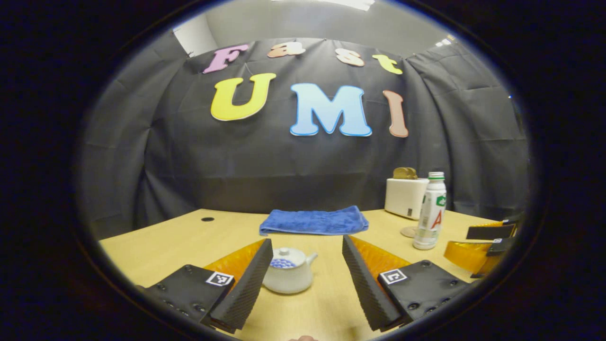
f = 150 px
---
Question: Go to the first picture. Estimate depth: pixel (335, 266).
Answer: 25 centimetres

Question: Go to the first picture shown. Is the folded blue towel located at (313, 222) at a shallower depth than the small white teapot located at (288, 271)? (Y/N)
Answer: N

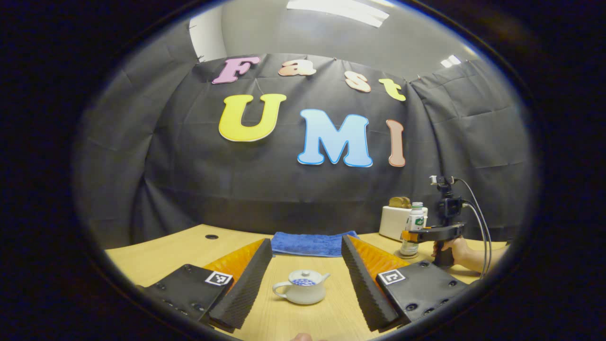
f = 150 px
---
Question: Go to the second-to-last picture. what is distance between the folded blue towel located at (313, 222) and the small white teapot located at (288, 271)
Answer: 31 centimetres

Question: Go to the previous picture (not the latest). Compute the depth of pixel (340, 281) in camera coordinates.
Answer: 20 centimetres

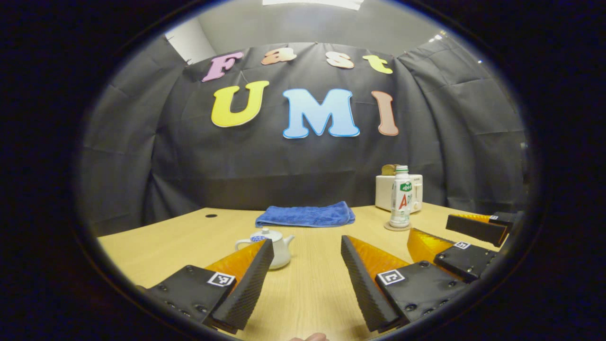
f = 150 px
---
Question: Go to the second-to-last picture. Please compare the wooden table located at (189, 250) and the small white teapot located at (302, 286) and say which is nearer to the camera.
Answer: The small white teapot

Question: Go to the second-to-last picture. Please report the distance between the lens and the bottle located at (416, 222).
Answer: 36 centimetres

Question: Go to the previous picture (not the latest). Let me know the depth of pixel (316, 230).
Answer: 65 centimetres

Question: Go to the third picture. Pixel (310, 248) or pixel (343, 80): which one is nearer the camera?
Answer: Pixel (310, 248)

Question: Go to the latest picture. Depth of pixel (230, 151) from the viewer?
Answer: 70 centimetres

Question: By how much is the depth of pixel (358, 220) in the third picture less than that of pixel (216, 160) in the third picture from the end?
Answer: 12 centimetres

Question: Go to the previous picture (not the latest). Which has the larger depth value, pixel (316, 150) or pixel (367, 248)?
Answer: Pixel (316, 150)

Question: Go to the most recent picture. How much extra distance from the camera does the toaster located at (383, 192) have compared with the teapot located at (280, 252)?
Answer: 35 centimetres

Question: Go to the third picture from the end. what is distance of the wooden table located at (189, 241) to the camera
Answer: 30 centimetres

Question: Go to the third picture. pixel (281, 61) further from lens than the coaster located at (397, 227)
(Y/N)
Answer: Y

